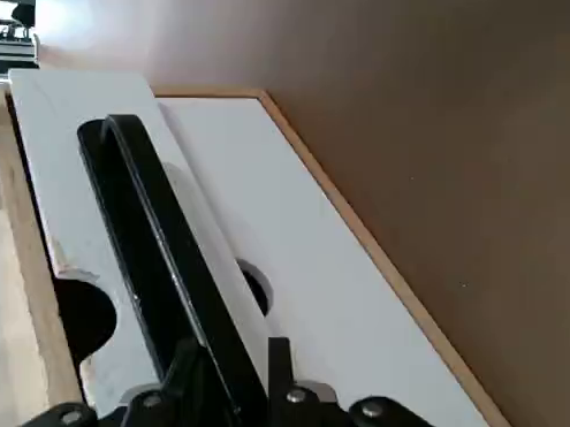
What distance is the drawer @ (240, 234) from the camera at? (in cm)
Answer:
approximately 25.5 cm
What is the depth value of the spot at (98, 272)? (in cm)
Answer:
approximately 18.3 cm
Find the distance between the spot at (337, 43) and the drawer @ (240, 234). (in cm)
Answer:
approximately 15.2 cm
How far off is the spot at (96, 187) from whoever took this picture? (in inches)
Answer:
approximately 8.0 in
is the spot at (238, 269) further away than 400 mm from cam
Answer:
no
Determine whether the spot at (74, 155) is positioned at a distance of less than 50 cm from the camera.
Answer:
yes
